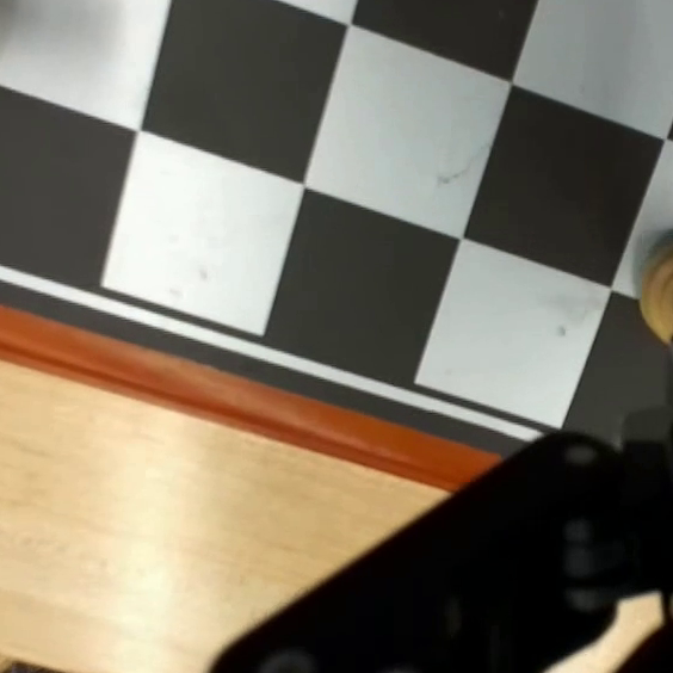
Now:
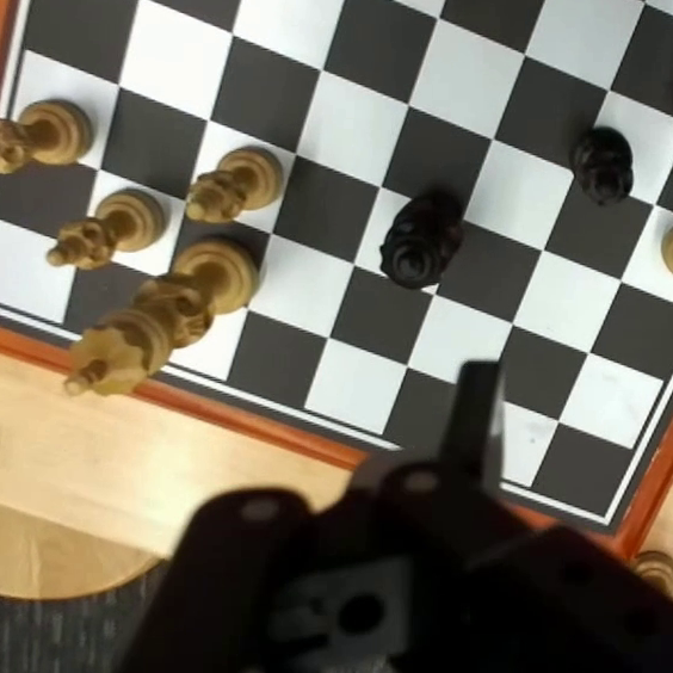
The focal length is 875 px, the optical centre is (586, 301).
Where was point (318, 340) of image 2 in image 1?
[124, 136]
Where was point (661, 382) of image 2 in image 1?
out of view
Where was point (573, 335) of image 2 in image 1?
[641, 106]
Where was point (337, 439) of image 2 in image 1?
[178, 348]
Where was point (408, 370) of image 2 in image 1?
[311, 193]
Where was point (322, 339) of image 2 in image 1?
[133, 133]
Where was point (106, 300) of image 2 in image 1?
out of view
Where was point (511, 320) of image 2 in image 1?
[511, 74]
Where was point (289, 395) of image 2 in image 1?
[74, 258]
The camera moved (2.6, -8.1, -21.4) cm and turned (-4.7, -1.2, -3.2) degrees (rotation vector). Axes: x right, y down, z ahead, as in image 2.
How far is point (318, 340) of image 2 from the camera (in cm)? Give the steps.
Match in image 1: (124, 136)
Lens distortion: small
With the camera's turn undone = (124, 136) rotated by (4.7, 1.2, 3.2) degrees = (150, 37)
Parallax in y = 37 - 340 = -303 px
Pixels from centre = 37 - 301 = -264 px
Depth = (focal length * move down - pixels from centre * move ahead) / parallax = (875 * (-8.1) - (-264) * (-21.4)) / (-303) = (-7087.5 - 5649.6) / (-303) = -12737.1 / (-303) = 42.0 cm
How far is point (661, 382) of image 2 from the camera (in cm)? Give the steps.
Match in image 1: out of view, so can't triangulate
Depth by eye ≈ 43.0 cm
